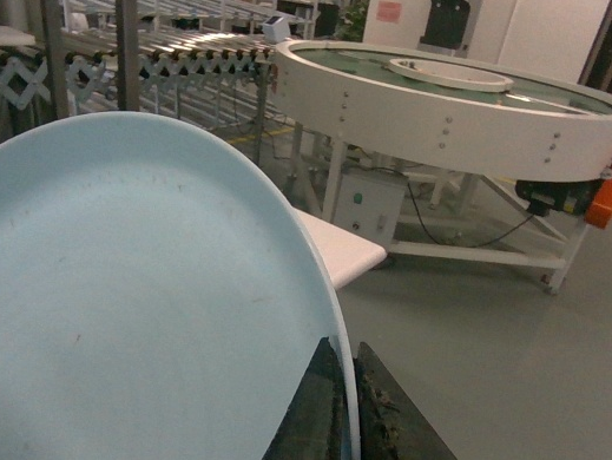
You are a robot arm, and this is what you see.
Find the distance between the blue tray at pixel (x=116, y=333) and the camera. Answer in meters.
0.130 meters
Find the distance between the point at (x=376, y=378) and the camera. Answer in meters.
0.083 meters
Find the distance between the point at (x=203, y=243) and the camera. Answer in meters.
0.131 meters
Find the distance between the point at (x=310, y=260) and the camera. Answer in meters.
0.101 meters
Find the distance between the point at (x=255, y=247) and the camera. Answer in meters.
0.124 meters
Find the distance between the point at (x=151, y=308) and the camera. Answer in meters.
0.130 meters
